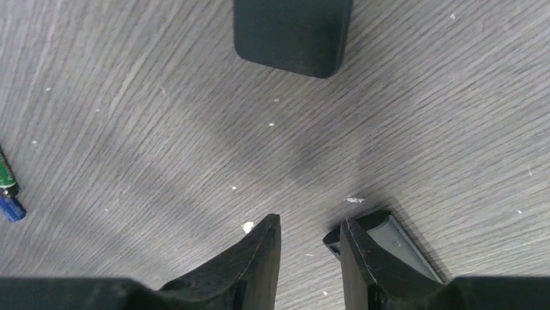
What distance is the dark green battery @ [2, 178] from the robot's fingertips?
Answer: about 20.3 cm
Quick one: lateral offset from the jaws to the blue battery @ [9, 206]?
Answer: left: 20.5 cm
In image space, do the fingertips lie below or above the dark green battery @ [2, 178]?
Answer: below
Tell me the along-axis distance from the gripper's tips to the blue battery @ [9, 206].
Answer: about 5.2 cm
